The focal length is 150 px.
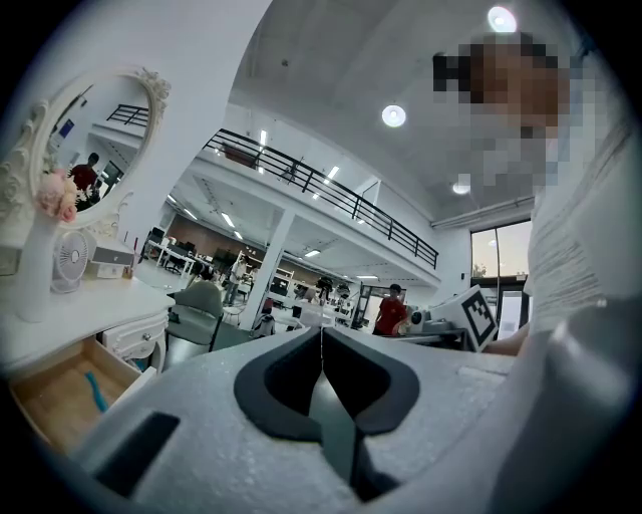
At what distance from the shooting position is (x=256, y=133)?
11.799 ft

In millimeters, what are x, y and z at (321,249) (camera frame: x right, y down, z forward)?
(5, -143, 4693)

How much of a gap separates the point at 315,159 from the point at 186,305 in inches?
185.41

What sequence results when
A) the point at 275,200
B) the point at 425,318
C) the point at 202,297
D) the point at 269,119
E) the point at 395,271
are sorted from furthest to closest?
1. the point at 395,271
2. the point at 269,119
3. the point at 275,200
4. the point at 202,297
5. the point at 425,318

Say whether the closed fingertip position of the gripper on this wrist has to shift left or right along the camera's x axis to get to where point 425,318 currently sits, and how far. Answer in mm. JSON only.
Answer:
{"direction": "right", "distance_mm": 128}

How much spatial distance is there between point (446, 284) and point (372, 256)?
3245 millimetres

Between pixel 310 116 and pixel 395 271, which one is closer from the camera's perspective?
pixel 310 116

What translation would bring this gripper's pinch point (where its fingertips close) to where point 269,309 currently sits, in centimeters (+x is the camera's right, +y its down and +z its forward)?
(-105.7, 107.3, 276.0)

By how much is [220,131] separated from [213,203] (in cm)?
198.6

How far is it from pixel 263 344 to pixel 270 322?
107.20 inches

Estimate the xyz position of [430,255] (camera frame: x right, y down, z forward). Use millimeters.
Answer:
(4122, 56, 4991)

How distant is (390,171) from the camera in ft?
13.658

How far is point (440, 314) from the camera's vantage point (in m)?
0.149

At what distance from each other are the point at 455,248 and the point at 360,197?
418.2 cm

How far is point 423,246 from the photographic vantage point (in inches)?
193.52

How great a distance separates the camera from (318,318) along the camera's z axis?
104.64 inches

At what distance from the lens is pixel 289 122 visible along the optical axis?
10.858 feet

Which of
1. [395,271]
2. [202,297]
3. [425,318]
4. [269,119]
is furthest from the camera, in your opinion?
[395,271]

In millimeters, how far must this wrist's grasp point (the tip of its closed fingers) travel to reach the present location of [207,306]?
1626

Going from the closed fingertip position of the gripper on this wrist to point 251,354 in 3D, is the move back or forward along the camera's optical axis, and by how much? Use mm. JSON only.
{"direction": "back", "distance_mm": 50}

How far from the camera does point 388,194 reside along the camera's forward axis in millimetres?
4610

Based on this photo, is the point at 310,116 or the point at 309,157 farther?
the point at 309,157

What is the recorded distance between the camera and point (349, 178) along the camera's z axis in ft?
15.031

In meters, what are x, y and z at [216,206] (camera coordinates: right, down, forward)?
(-3.156, -1.435, 3.915)

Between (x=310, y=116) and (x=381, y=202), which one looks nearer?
(x=310, y=116)

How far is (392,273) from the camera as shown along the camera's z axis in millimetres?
5029

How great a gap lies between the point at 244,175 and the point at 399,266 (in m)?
4.455
